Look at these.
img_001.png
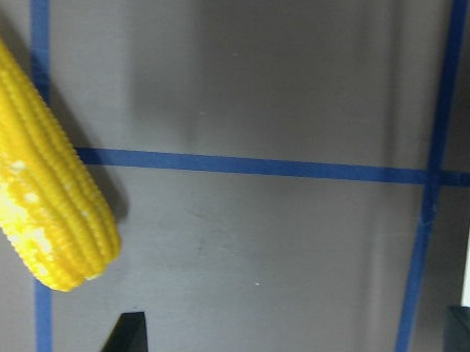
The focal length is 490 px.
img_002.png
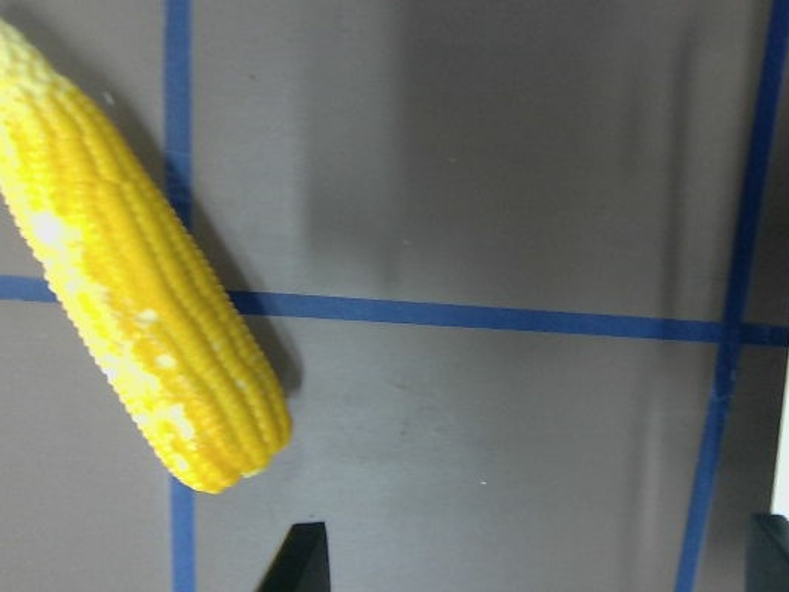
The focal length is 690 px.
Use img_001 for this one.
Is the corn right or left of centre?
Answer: Left.
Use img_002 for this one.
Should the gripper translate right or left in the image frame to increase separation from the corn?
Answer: Right.
